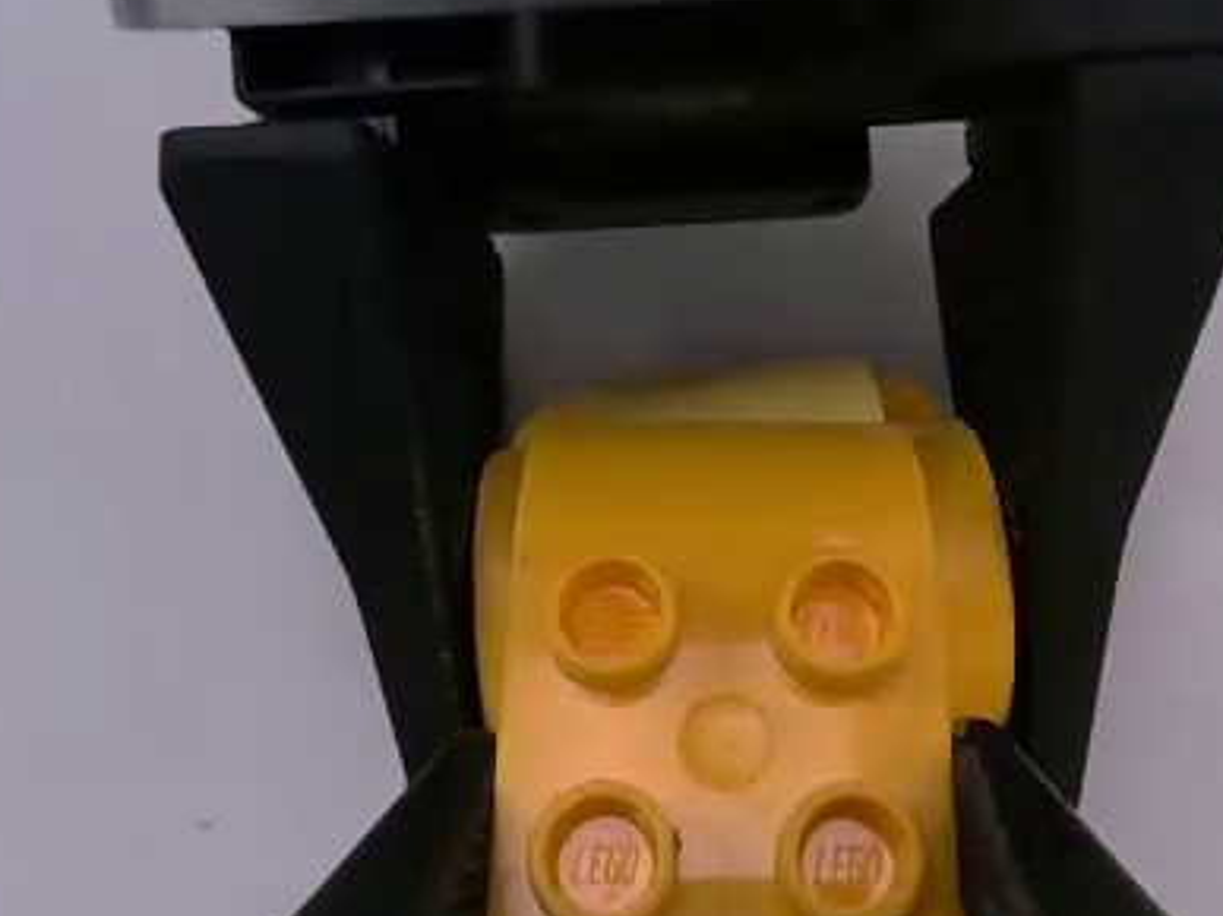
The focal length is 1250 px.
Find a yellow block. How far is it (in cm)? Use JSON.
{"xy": [750, 604], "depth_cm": 9.0}
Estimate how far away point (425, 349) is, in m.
0.12
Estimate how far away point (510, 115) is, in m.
0.11
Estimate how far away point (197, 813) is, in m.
0.15
